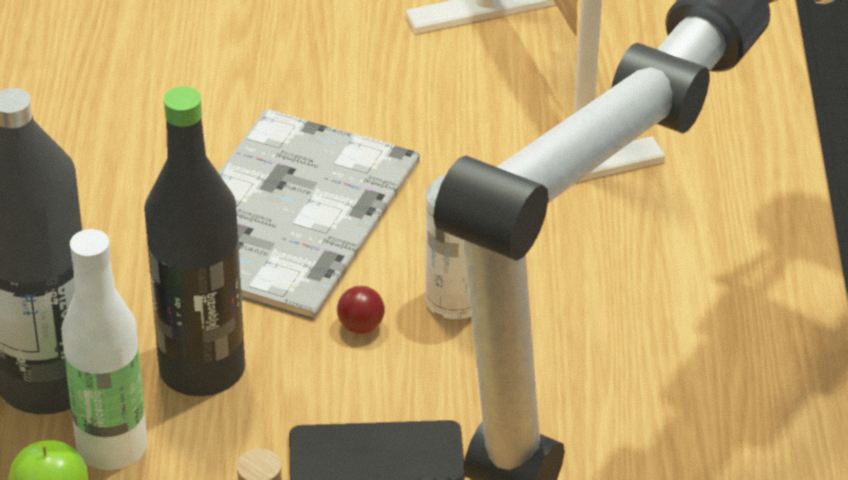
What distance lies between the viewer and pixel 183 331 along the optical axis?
2149 mm

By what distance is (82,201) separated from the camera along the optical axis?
2386 millimetres

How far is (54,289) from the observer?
209.3 centimetres

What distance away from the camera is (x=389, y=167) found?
2.408 meters

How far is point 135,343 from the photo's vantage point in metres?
2.070

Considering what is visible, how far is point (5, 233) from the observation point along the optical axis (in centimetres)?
204.4

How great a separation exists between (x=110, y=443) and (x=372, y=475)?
0.219 meters

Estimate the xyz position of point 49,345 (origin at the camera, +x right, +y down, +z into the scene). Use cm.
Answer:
(-31.2, 8.8, 213.1)

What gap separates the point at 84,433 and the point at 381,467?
9.76 inches

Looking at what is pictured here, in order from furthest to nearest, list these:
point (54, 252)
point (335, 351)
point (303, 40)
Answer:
point (303, 40)
point (335, 351)
point (54, 252)

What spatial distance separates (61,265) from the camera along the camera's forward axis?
2.082 meters

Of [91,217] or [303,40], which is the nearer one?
[91,217]

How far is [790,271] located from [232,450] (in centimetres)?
54.3

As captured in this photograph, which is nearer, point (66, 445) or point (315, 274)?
point (66, 445)

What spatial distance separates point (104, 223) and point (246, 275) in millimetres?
158

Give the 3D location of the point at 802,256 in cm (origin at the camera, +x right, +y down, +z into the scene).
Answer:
(34.6, 1.5, 233.7)

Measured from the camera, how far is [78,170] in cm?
241.9
